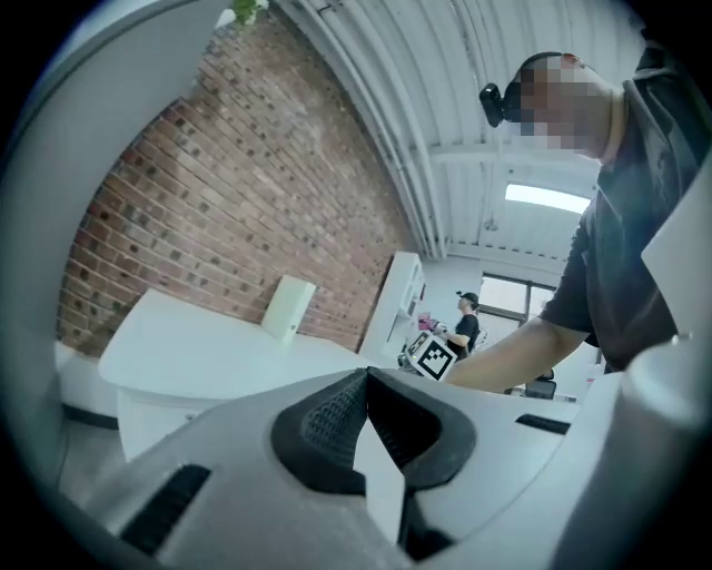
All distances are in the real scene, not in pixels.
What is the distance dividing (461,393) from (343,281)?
1.387 metres

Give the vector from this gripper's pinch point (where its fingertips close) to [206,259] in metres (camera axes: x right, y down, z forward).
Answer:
(-0.716, -0.165, 0.492)

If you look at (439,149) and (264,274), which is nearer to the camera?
(264,274)

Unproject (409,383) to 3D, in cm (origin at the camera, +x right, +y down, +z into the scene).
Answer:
(2.7, 5.5, 8.4)

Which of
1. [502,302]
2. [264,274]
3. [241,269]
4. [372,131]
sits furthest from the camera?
[502,302]

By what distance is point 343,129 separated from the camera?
103.6cm

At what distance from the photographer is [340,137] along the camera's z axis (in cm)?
104.4

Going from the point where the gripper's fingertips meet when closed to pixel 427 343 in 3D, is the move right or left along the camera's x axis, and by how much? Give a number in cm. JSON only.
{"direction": "right", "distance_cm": 10.6}

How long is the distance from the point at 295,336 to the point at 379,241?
1291 millimetres

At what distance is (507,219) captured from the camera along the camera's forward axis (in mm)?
1901

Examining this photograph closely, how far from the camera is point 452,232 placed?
2.749 metres

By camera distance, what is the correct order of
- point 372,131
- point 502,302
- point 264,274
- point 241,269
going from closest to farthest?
point 241,269, point 264,274, point 372,131, point 502,302

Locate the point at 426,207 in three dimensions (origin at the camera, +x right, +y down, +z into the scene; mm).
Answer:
(826, -984, 1970)

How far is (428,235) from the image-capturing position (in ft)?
8.021

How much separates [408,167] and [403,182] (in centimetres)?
20.6

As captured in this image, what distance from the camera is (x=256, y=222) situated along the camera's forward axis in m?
0.764

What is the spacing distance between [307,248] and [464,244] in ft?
9.789

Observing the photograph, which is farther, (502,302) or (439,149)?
(502,302)

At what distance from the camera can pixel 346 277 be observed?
1463 millimetres

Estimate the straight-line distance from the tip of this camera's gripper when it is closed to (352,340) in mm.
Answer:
1713

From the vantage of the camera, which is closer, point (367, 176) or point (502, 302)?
point (367, 176)

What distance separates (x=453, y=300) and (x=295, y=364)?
2861 millimetres

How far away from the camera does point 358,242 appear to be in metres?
1.500

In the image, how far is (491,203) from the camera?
1811 millimetres

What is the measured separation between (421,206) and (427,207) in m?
0.164

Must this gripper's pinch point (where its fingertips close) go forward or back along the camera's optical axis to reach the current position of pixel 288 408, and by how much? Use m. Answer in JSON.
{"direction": "back", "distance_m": 0.052}

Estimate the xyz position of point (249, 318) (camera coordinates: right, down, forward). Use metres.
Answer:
(-0.625, 0.193, 0.827)
